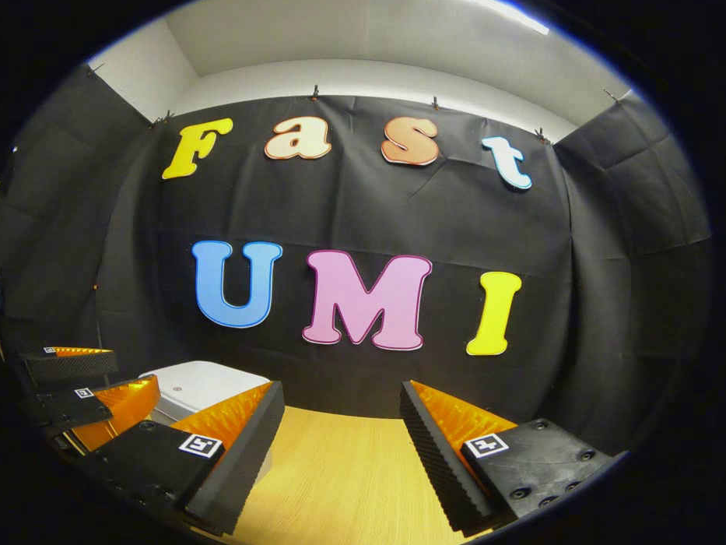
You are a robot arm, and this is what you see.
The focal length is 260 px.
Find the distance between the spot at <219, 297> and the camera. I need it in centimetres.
71.8 centimetres

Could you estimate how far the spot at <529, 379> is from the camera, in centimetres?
71.2 centimetres

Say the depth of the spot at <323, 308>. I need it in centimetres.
71.7 centimetres

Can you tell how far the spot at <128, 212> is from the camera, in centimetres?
62.2 centimetres

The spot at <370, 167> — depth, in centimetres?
75.2 centimetres

